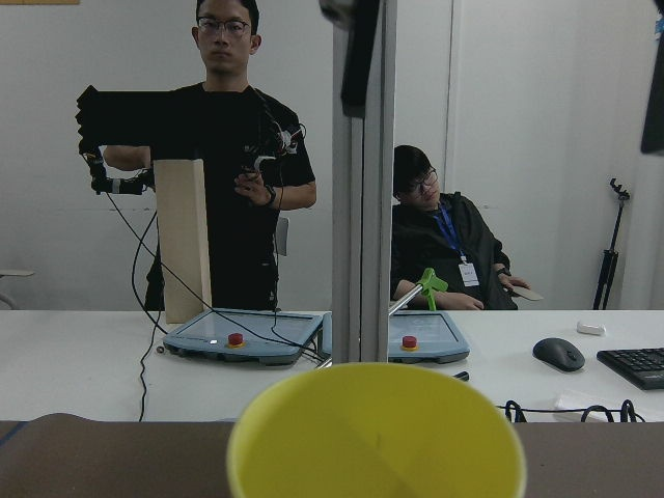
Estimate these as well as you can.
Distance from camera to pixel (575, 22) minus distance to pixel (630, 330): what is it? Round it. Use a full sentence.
The distance from the camera to pixel (575, 22) exceeds that to pixel (630, 330) by 1.1m.

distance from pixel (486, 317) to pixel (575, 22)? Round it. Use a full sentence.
The Euclidean distance from pixel (486, 317) to pixel (575, 22) measures 1.8m.

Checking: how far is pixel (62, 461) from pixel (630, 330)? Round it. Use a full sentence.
Pixel (630, 330) lies at a distance from pixel (62, 461) of about 1.2m.

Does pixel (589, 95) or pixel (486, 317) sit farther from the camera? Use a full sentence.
Of pixel (589, 95) and pixel (486, 317), the camera is farther from pixel (589, 95).

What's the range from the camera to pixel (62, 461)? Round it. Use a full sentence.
The distance between the lens and pixel (62, 461) is 0.5m.

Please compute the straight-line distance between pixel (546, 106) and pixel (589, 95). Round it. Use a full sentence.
The actual distance between pixel (546, 106) and pixel (589, 95) is close to 0.2m.

